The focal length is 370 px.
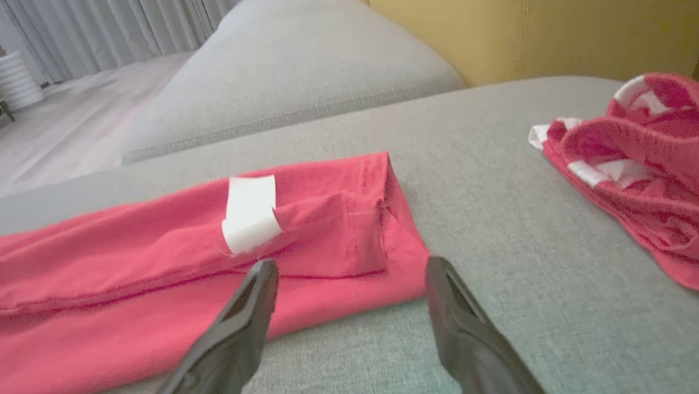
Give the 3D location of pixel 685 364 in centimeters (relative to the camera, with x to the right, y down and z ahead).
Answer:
(12.3, 6.1, 12.5)

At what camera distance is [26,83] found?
2.676 metres

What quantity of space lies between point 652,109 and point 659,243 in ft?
0.333

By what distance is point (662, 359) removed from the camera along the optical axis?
12.7 centimetres

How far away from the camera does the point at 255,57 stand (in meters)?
0.702

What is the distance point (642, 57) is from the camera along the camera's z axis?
51.0cm

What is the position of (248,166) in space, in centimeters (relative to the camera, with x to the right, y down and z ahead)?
(-8.2, -2.4, 30.1)

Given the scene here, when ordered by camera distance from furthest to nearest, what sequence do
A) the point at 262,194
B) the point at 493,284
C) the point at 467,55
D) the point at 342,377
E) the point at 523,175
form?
1. the point at 467,55
2. the point at 523,175
3. the point at 262,194
4. the point at 493,284
5. the point at 342,377

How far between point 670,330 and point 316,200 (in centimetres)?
15.5

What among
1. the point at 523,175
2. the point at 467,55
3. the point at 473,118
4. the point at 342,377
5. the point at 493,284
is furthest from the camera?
the point at 467,55

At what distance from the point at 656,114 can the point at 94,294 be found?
328mm

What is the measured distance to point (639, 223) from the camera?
0.579 ft

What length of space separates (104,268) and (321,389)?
5.20 inches

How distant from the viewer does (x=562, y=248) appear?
176 millimetres

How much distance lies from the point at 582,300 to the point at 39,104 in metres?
3.588

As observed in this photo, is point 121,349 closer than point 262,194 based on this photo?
Yes

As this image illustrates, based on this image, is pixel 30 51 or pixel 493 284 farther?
pixel 30 51

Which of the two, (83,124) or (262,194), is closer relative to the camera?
(262,194)

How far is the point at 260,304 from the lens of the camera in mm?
87

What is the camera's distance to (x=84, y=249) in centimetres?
19.5

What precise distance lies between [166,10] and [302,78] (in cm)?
325.2

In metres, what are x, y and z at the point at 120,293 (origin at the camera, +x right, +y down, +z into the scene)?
(-0.114, 0.048, 0.177)

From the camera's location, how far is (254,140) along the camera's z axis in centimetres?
36.7
